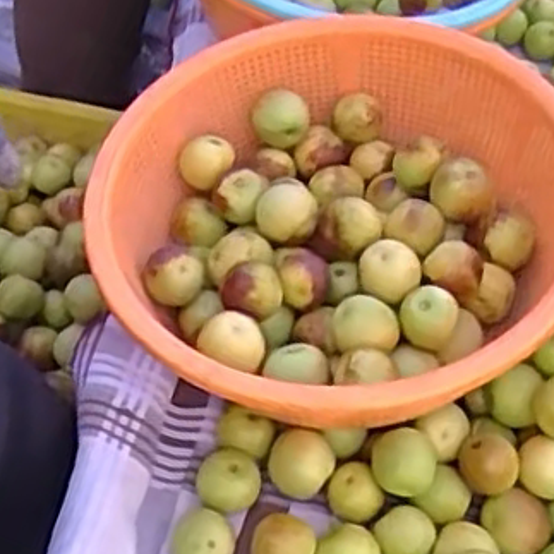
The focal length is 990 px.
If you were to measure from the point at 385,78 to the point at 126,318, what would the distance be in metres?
0.262

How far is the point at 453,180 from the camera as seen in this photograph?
0.547 meters

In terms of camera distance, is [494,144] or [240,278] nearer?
[240,278]

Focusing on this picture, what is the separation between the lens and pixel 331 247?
22.09 inches

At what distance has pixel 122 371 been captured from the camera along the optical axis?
53.7 cm

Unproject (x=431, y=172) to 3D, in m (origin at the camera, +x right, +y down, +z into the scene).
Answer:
(0.088, -0.060, 0.564)

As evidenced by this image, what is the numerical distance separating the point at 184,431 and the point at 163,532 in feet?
0.195

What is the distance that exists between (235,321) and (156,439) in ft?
0.279

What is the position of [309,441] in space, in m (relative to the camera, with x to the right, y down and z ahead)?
(0.017, 0.085, 0.522)

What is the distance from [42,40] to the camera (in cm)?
95.6

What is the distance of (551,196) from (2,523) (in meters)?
0.379

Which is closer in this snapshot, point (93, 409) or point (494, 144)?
point (93, 409)

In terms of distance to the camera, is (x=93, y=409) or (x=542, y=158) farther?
(x=542, y=158)

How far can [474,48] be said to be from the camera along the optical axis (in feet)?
1.883

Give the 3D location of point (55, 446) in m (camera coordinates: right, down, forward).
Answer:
(-0.119, 0.091, 0.541)

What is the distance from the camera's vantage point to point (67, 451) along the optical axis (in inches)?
21.29

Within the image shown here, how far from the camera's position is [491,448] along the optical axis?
1.695ft

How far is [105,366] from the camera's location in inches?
21.11

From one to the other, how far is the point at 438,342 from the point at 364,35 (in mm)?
213

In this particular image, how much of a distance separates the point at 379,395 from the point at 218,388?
0.078 meters

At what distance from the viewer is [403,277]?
53.2 cm
